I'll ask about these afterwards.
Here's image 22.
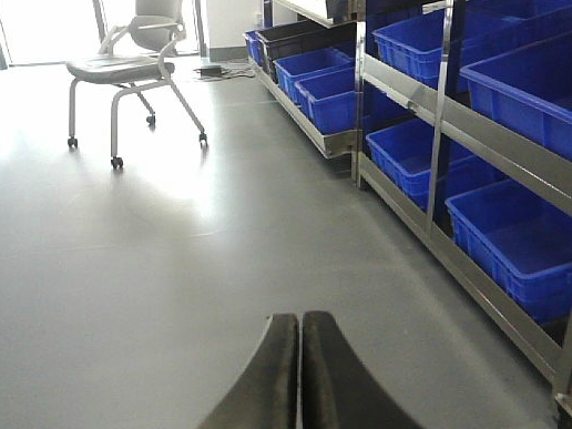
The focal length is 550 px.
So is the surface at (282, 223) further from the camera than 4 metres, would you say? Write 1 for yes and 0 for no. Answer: 0
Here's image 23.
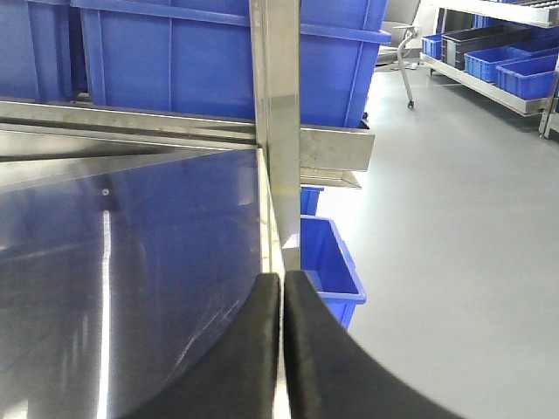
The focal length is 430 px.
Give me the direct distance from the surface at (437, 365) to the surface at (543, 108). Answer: My estimate is 2.32 metres.
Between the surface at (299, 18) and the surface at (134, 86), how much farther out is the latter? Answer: The surface at (134, 86) is farther by 0.13 metres.
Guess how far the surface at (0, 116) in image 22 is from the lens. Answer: Depth: 3.53 metres.
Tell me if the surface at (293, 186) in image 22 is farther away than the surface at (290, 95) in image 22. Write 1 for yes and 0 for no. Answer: 0
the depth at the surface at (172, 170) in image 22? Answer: I'd estimate 2.64 metres.
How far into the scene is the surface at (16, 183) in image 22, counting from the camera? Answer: About 2.59 metres.
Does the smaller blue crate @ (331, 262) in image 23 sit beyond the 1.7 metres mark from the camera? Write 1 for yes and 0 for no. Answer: 0
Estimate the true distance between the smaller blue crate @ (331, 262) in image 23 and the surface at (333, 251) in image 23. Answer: About 0.03 metres, straight-line.
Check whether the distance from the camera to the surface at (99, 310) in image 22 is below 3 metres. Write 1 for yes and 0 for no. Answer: 1
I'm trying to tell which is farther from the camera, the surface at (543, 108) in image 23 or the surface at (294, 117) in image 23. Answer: The surface at (543, 108) in image 23 is further away.
